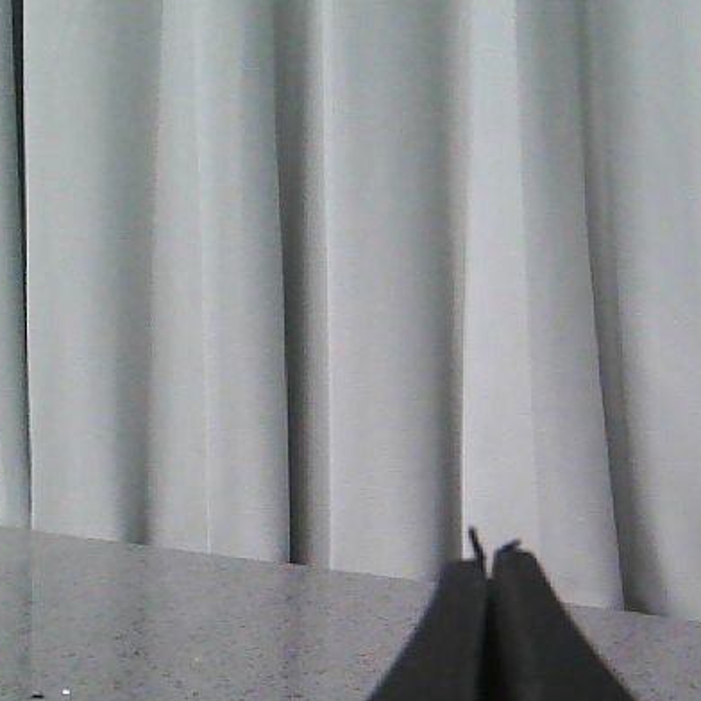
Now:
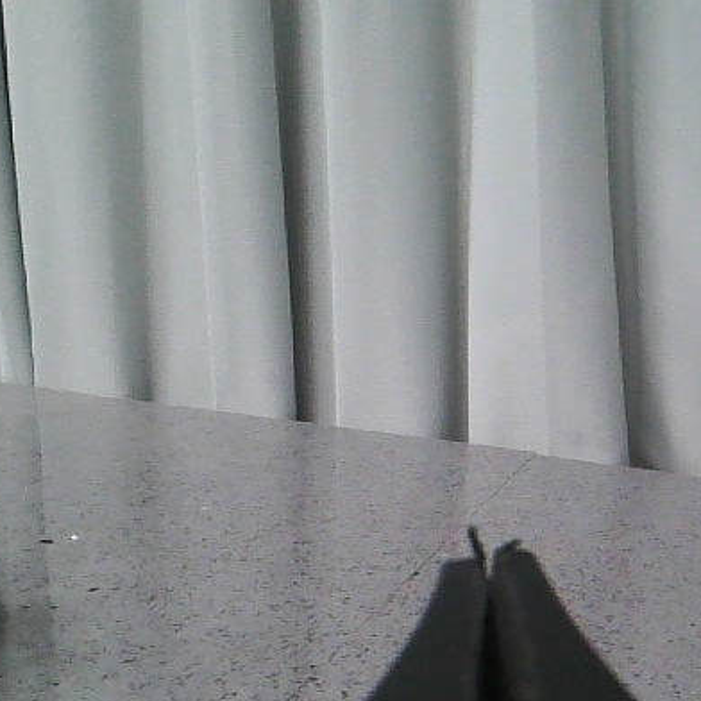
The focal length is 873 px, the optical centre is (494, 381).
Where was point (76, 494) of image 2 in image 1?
[68, 645]
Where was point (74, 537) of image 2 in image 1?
[65, 691]
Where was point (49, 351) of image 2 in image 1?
[47, 494]
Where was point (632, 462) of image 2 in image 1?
[626, 605]
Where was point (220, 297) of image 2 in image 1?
[220, 441]
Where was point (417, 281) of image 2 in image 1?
[413, 424]
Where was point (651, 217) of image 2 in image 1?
[638, 363]
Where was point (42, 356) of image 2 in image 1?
[40, 499]
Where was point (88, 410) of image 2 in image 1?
[83, 554]
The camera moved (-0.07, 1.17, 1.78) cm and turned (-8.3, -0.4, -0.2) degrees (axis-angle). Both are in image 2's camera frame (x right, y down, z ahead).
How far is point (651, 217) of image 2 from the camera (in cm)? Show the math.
In image 1: (638, 363)
Lens distortion: small
Without the rotation = (638, 363) rotated by (8.3, 0.4, 0.2) degrees = (647, 236)
Shift in y = 236 − 217 = 19 px
Pixels from centre = 236 − 381 = -145 px
Depth = (focal length × move down − pixels from centre × move ahead) / shift = (873 × 1.17 − (-145) × 1.78) / 19 = (1021.41 − (-258.1)) / 19 = 1279.51 / 19 = 67.3 cm
